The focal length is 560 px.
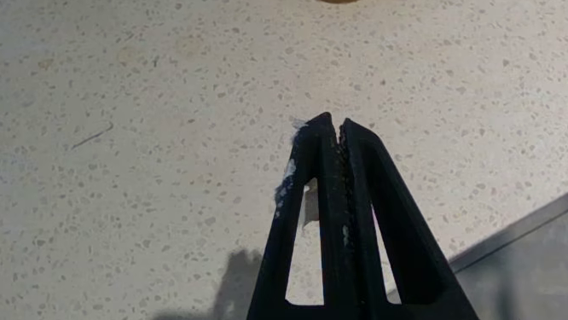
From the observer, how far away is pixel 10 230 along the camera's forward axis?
293 mm

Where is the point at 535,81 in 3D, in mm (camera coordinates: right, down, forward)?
(149, -46, 326)

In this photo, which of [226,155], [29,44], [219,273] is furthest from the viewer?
[29,44]

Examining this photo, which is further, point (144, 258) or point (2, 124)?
point (2, 124)

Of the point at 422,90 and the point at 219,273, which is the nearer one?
the point at 219,273

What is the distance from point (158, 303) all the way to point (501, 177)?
195 mm

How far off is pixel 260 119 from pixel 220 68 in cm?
4.2

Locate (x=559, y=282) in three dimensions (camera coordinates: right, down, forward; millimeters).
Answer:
(564, 249, 1124)

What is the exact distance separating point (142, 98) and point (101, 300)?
0.380 feet

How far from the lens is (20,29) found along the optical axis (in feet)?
1.120

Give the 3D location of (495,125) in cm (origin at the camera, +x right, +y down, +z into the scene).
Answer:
(12.1, -2.0, 31.5)

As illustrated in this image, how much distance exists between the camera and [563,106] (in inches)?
12.59

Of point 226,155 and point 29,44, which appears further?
point 29,44

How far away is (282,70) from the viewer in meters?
0.330

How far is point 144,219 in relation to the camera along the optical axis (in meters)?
0.295

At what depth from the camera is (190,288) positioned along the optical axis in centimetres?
28.1

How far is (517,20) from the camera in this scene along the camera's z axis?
343mm

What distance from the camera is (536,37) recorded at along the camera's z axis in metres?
0.338

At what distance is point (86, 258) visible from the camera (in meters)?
0.287

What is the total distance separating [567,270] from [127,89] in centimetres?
108.7

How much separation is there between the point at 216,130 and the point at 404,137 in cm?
10.6

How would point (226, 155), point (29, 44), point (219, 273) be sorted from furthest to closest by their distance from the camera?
point (29, 44) > point (226, 155) > point (219, 273)

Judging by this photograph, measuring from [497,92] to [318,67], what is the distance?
106 mm
